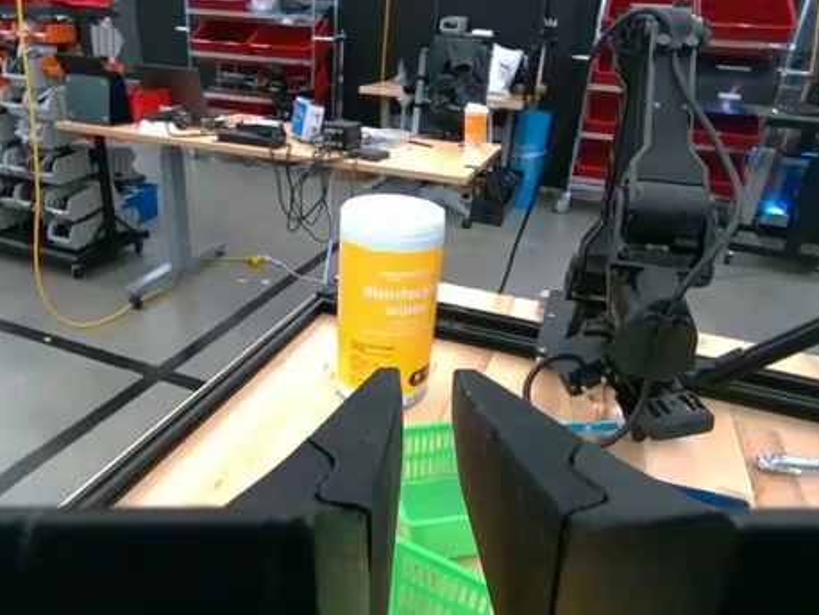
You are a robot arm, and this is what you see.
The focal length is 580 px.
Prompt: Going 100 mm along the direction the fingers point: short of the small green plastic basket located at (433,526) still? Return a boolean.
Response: true

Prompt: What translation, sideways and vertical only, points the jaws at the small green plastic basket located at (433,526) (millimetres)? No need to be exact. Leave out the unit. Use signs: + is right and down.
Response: 31, 251

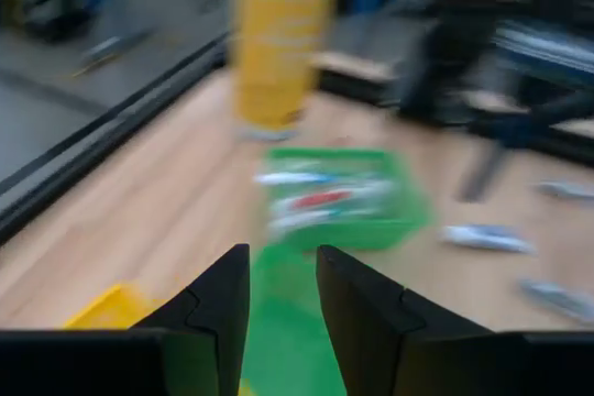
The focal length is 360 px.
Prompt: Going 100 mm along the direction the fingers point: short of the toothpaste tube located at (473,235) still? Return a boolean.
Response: true

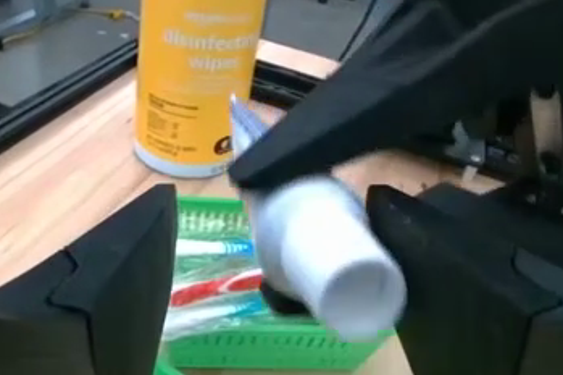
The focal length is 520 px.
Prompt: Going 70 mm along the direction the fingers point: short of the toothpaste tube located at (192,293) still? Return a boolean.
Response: true

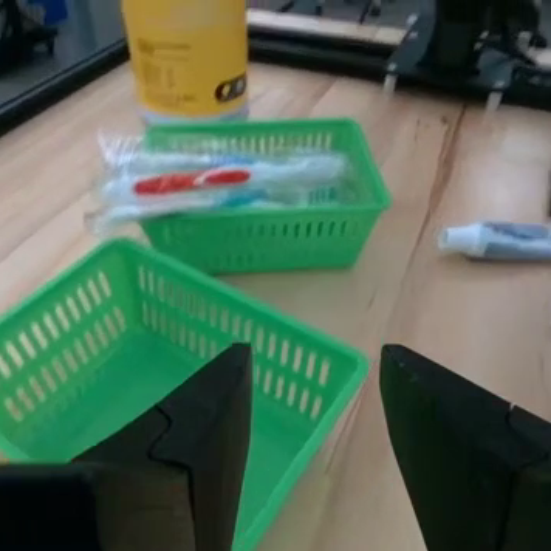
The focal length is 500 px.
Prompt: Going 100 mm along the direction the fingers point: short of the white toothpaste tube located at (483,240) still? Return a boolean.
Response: true

